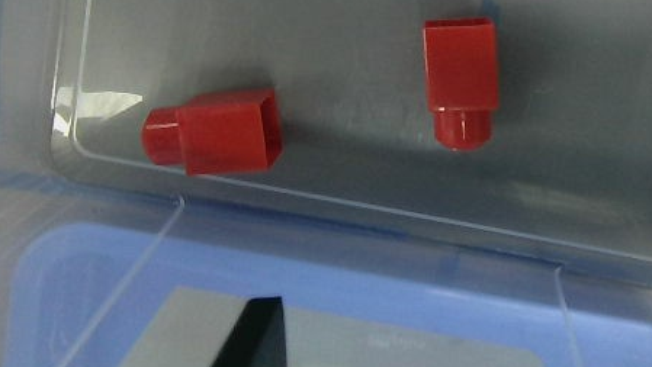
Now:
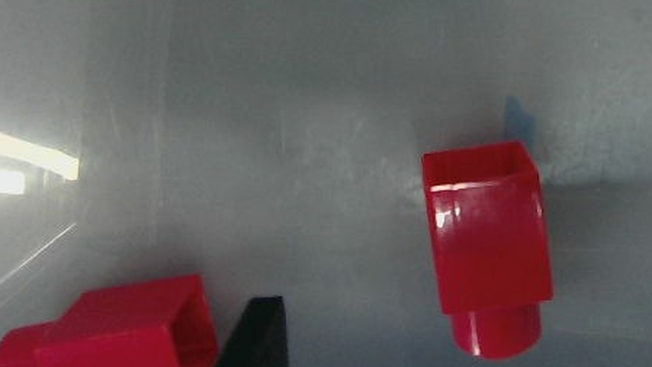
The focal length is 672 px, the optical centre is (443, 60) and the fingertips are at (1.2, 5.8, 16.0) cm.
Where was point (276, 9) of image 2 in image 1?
out of view
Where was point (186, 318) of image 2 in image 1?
[267, 111]
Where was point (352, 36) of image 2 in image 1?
out of view
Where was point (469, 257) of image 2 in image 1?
[447, 73]
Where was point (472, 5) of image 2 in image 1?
out of view
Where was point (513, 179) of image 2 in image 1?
[477, 27]
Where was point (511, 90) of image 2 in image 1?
out of view
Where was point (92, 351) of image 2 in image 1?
[212, 117]
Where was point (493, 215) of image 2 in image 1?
[464, 48]
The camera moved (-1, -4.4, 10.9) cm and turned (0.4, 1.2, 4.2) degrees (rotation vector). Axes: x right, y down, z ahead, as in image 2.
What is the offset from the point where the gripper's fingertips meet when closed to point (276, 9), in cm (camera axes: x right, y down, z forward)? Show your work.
In image 1: out of view, so can't triangulate
Depth ≈ 19.9 cm
Right of the camera = (x − centre x) × depth / focal length = (276 − 443) × 19.9 / 672 = -4.9 cm
Down from the camera = (y − centre y) × depth / focal length = (9 − 60) × 19.9 / 672 = -1.5 cm
From the fingertips = (right, down, depth) − fingertips = (-4.9, -1.5, 19.9) − (1.2, 5.8, 16.0) = (-6.1, -7.3, 3.9) cm
Is that point where the fingertips would close? no
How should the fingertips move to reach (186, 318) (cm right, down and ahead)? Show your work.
In image 1: (267, 111)
Lens distortion: small
Corrected for the turn = (267, 111) rotated by (-0.4, -1.2, -4.2) degrees = (256, 129)
Parallax in y = 129 − 318 = -189 px
Pixels from centre = 129 − 60 = 69 px
Depth = (focal length × move down − pixels from centre × move ahead) / parallax = (672 × (-4.4) − 69 × 10.9) / (-189) = (-2956.8 − 752.1) / (-189) = -3708.9 / (-189) = 19.6 cm
Right of the camera = (x − centre x) × depth / focal length = (186 − 443) × 19.6 / 672 = -7.5 cm
Down from the camera = (y − centre y) × depth / focal length = (318 − 60) × 19.6 / 672 = 7.5 cm
From the fingertips = (right, down, depth) − fingertips = (-7.5, 7.5, 19.6) − (1.2, 5.8, 16.0) = (-8.7, 1.7, 3.6) cm
Is that point where the fingertips would close? no
